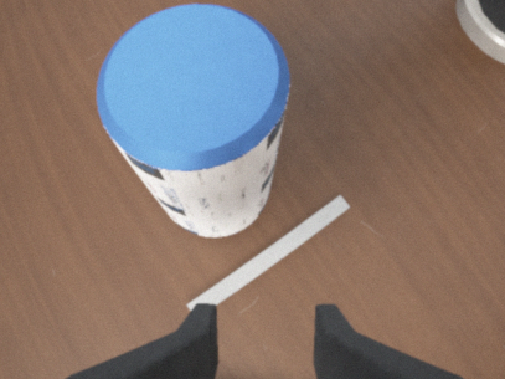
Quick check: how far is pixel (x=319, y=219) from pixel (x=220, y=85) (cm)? 13.0cm
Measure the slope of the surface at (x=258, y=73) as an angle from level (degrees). 0 degrees
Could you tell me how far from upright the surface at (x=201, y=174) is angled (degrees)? 1 degree
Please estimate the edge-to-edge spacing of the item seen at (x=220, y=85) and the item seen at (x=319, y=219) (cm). 1.7cm
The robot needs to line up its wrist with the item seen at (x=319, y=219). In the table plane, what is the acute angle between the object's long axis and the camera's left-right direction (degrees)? 36 degrees
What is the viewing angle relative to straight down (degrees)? 17 degrees
